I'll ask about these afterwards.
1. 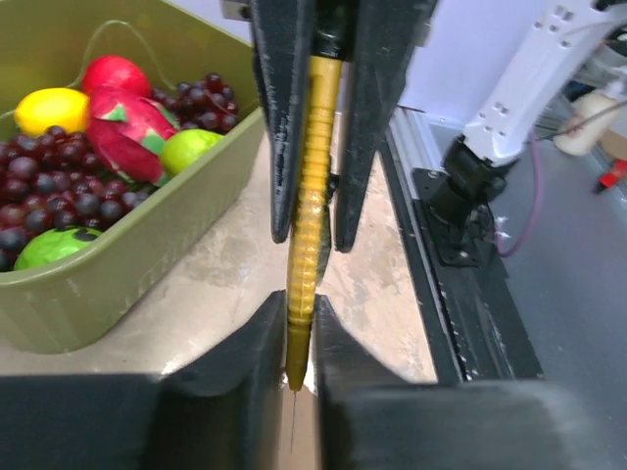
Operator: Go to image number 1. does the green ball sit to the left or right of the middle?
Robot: Left
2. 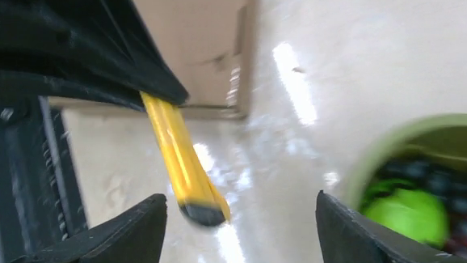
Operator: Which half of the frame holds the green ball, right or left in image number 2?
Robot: Right
